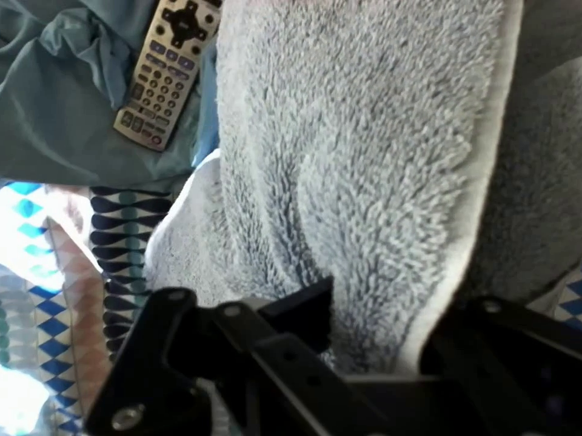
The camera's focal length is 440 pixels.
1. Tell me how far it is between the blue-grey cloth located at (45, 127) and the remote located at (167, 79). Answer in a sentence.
The Euclidean distance from the blue-grey cloth located at (45, 127) to the remote located at (167, 79) measures 11.9 centimetres.
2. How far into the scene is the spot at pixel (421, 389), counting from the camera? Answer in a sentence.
The range from the camera to the spot at pixel (421, 389) is 9.4 centimetres.
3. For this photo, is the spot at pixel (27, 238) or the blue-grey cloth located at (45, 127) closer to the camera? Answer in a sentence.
Of the blue-grey cloth located at (45, 127) and the spot at pixel (27, 238), the one nearer the lens is the blue-grey cloth located at (45, 127).
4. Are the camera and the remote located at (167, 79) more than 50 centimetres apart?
no
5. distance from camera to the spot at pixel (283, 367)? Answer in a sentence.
In this image, the depth of the spot at pixel (283, 367) is roughly 9.4 centimetres.
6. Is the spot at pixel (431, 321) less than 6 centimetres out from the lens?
no
